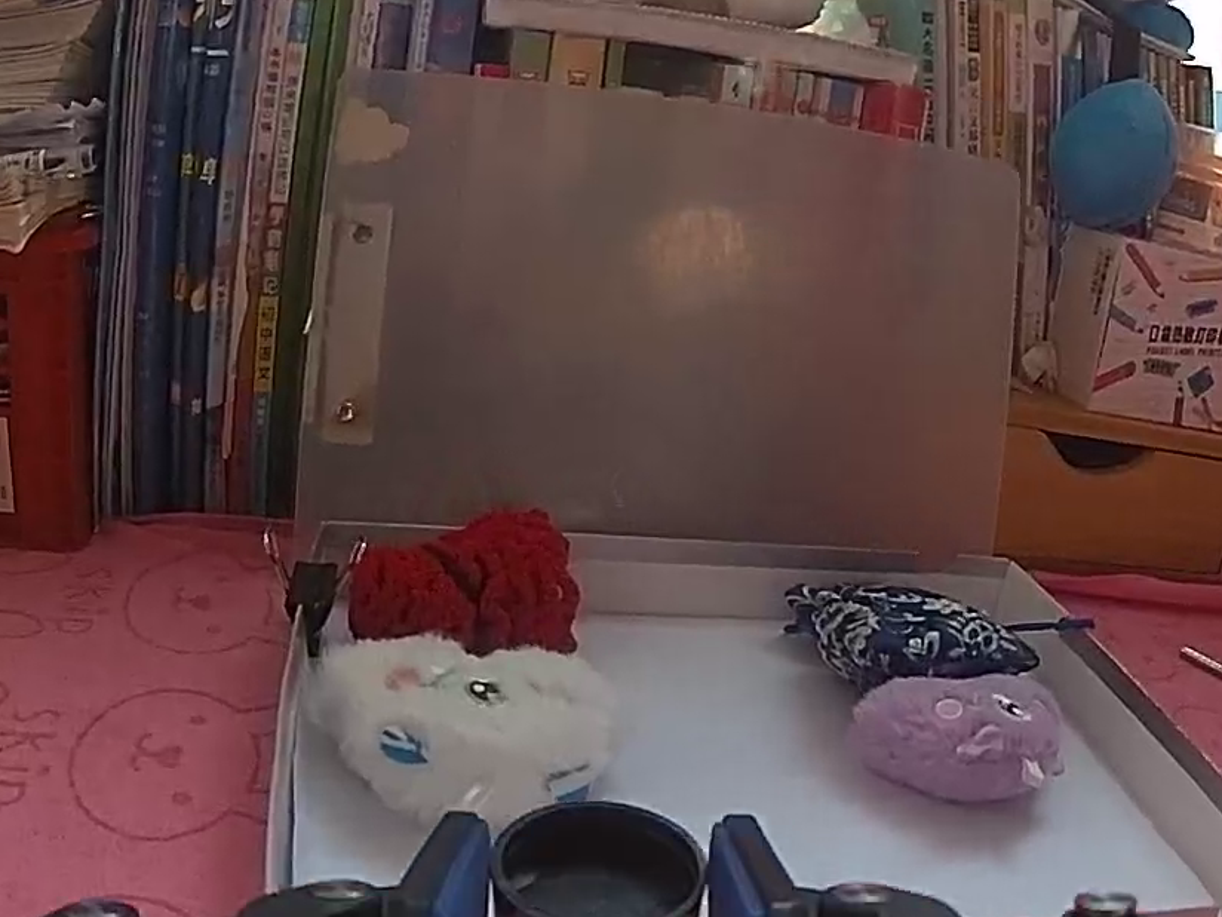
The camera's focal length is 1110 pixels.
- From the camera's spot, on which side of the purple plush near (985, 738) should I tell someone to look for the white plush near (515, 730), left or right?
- left
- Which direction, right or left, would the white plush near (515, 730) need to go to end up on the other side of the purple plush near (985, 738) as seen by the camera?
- right
